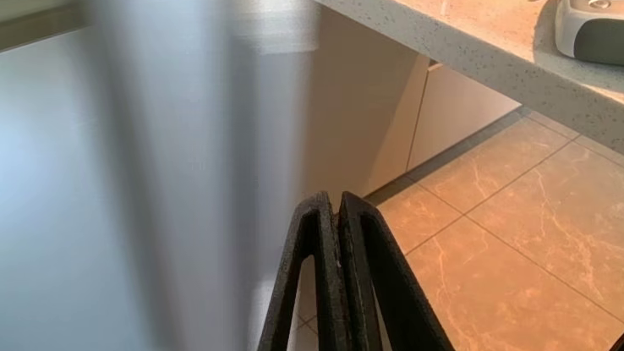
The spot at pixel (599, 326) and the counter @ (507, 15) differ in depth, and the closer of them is the counter @ (507, 15).
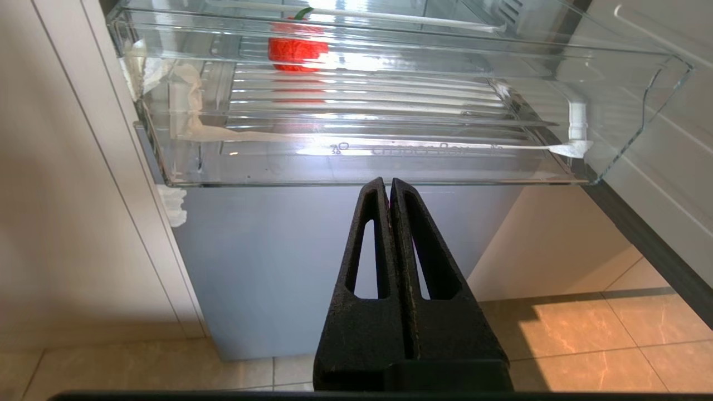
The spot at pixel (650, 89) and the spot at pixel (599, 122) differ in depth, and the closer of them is the spot at pixel (650, 89).
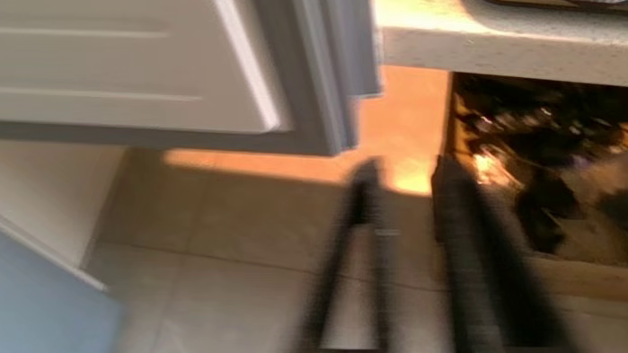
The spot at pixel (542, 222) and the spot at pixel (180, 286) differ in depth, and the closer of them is the spot at pixel (542, 222).
